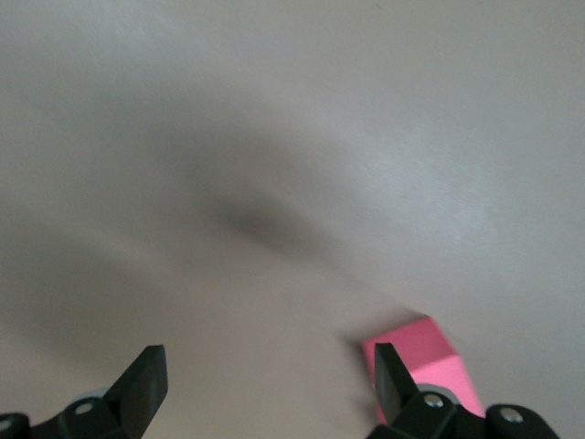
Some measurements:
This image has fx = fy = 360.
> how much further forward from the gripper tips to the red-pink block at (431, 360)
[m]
approx. 0.071 metres
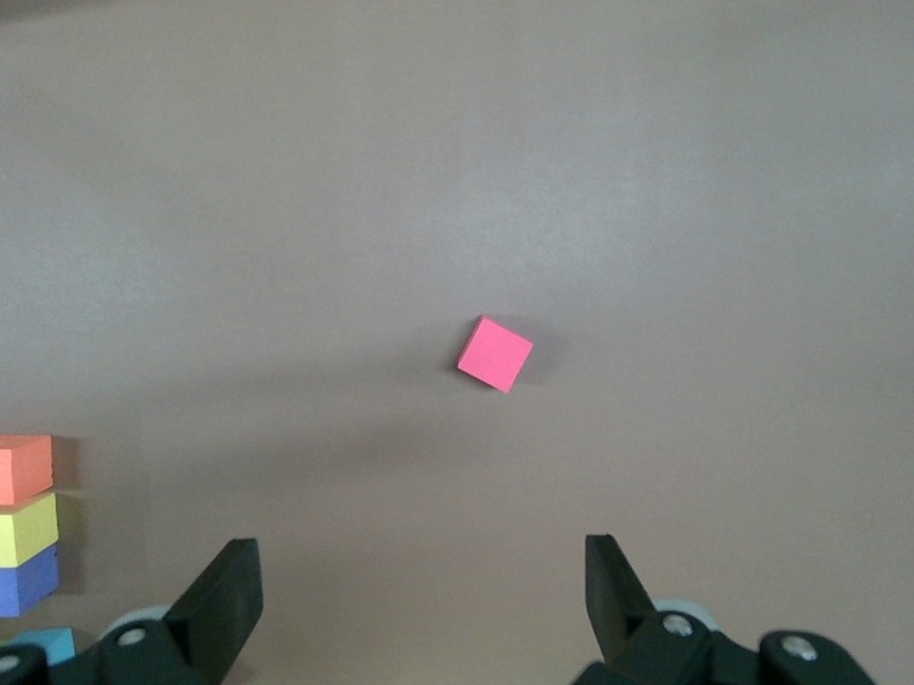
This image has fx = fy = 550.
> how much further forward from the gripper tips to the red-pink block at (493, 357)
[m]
approx. 0.420 metres
